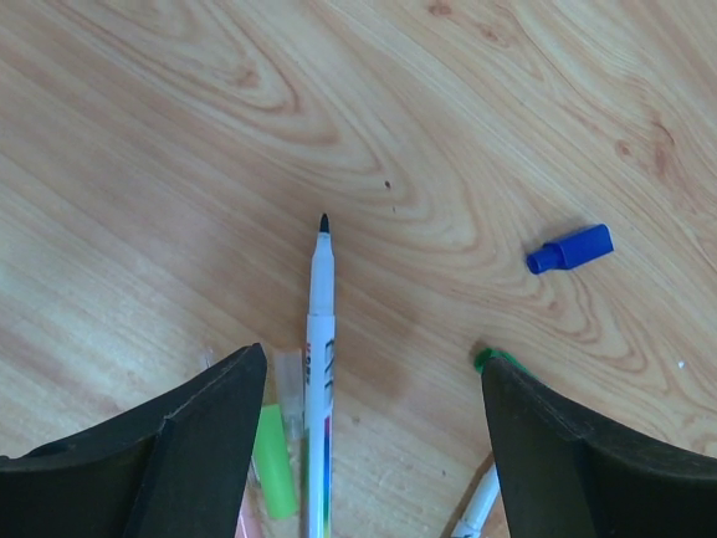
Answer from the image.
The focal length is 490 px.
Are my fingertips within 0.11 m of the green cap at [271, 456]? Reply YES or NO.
YES
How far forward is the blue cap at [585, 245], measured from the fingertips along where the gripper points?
0.060 m
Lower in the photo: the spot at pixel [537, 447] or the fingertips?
the spot at pixel [537, 447]
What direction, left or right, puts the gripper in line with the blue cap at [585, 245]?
right
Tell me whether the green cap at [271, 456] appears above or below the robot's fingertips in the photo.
below
